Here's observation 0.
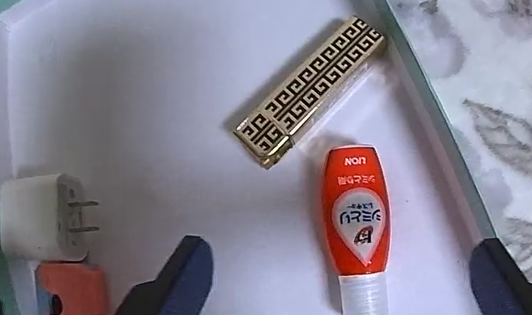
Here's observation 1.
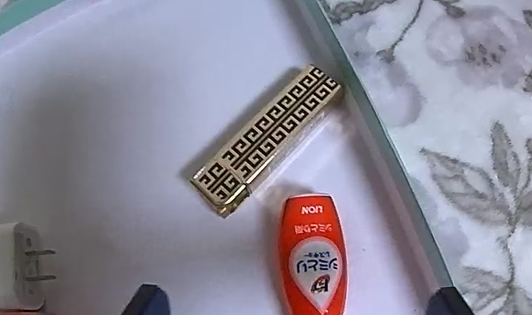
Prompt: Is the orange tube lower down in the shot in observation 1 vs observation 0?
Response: Yes

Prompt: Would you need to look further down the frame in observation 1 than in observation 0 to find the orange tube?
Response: Yes

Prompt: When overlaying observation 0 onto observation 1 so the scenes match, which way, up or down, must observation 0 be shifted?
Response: Down

